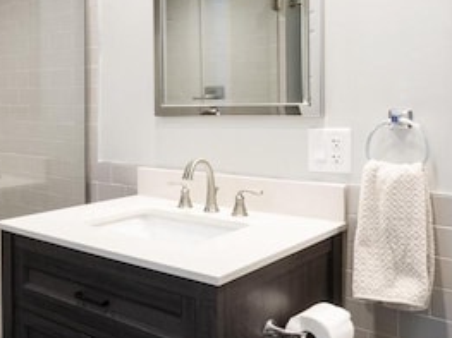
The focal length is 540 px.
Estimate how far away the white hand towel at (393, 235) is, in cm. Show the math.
Edge pixels: (401, 163), (392, 305)
Real span ≈ 35.3 cm
Apparent span = √((401 - 392)² + (305 - 163)²) = 142 px
Depth = focal length · real span / apparent span = 540 · 35.3 / 142 = 134.2 cm
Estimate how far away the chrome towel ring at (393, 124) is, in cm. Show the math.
Edge pixels: (364, 144), (429, 144)
Real span ≈ 16.7 cm
Apparent span = 429 - 364 = 65 px
Depth = focal length · real span / apparent span = 540 · 16.7 / 65 = 138.7 cm
